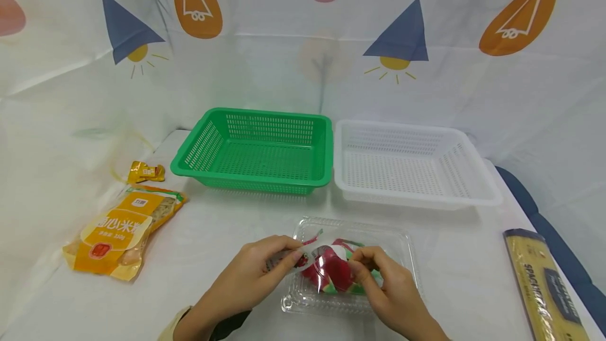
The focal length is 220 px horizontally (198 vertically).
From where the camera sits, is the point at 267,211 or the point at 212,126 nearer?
the point at 267,211

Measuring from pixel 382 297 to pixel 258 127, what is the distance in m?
0.55

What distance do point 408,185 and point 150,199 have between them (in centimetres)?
63.1

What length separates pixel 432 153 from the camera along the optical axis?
632 mm

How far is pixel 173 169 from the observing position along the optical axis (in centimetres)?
46.4

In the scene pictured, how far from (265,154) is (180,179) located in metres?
0.24

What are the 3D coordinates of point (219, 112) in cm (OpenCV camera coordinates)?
(-23.2, -18.3, 60.2)

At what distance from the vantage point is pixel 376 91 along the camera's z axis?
53.7cm

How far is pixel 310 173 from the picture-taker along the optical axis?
581 millimetres

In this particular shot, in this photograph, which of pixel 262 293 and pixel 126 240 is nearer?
pixel 262 293

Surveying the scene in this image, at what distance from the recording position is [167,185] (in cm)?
54.5

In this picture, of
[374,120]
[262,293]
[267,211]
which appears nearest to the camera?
[262,293]

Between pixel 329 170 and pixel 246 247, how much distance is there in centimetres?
27.7

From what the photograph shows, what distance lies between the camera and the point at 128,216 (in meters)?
0.45

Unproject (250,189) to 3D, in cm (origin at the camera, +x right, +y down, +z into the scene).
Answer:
(-13.5, 5.2, 55.6)

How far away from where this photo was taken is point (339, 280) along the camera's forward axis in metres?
0.35

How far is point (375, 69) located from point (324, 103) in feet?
0.49

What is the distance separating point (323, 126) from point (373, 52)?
21.6cm

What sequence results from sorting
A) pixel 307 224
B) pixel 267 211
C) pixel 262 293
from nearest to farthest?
pixel 262 293 < pixel 307 224 < pixel 267 211

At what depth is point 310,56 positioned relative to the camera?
0.49 m

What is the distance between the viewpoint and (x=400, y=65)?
48.5cm

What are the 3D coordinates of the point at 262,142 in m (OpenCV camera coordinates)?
(-0.122, -0.097, 0.659)

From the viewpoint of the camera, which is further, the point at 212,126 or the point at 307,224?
the point at 212,126
